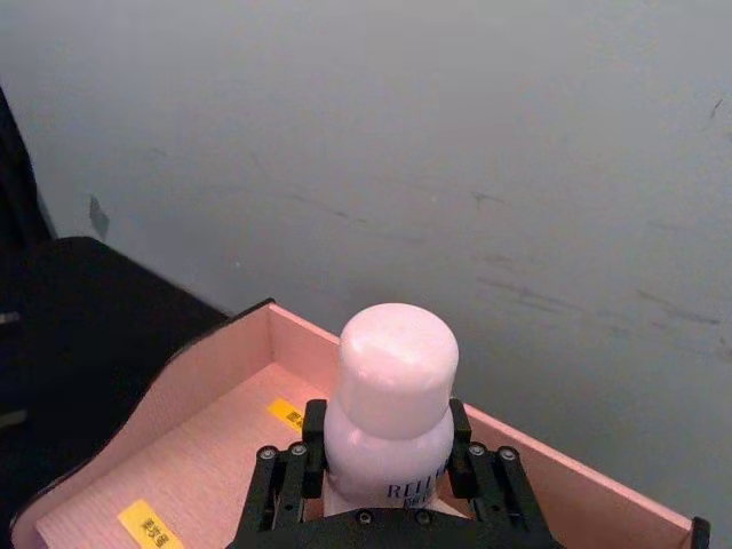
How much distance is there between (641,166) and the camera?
0.234 m

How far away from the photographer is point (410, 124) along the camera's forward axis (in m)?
0.307

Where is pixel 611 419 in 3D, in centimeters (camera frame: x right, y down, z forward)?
(16.8, 9.8, 30.2)

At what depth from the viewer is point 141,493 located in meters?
0.256

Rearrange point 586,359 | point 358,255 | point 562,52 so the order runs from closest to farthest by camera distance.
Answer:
point 562,52 < point 586,359 < point 358,255

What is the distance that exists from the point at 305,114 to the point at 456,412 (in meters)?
0.283

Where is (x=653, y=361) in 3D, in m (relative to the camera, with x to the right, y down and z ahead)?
(0.176, 0.053, 0.270)

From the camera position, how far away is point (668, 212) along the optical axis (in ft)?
0.771

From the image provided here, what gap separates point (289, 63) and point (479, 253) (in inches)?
8.15

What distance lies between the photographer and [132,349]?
49.9cm

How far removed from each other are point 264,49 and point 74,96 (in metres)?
0.384

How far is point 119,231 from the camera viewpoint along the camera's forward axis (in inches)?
26.51

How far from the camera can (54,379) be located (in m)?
0.453

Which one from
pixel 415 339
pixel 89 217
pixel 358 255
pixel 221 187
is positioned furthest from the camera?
pixel 89 217

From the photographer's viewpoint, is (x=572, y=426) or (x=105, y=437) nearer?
(x=572, y=426)

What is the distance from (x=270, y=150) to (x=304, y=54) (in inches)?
3.68

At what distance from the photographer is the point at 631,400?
0.288 m

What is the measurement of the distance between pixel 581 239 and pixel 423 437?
0.193 m

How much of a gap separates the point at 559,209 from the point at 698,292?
0.084 meters

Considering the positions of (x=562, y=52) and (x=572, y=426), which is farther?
(x=572, y=426)

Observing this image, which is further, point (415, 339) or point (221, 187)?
point (221, 187)

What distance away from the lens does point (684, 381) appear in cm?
26.4

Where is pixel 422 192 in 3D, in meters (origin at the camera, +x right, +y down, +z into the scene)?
(0.043, -0.059, 0.323)
